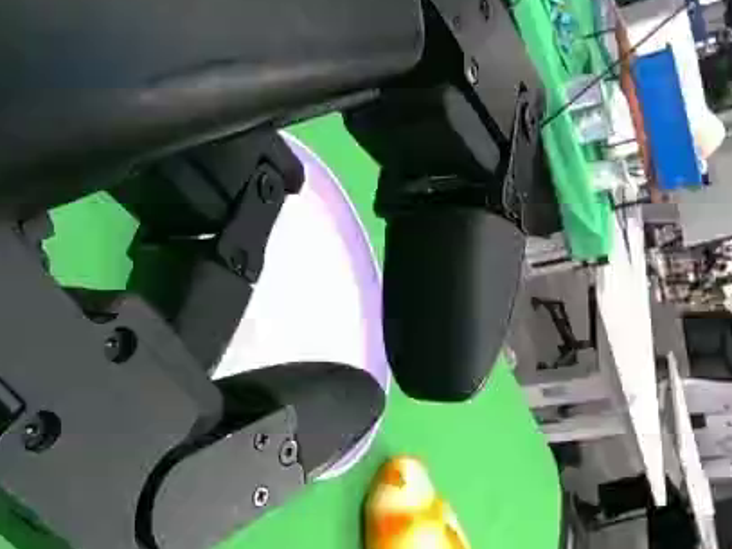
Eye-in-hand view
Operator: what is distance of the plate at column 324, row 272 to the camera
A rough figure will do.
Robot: Close to 18 inches.
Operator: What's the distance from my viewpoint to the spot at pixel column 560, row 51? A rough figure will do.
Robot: Around 42 inches.
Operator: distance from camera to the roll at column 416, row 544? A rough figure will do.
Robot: Looks like 18 inches.
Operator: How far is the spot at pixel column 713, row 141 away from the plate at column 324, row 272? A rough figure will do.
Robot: 37 inches
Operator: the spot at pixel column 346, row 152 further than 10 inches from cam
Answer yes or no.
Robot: yes
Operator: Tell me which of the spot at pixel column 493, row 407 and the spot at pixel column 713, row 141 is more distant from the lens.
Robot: The spot at pixel column 713, row 141, by depth.
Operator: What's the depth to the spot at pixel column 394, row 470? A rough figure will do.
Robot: Roughly 19 inches.
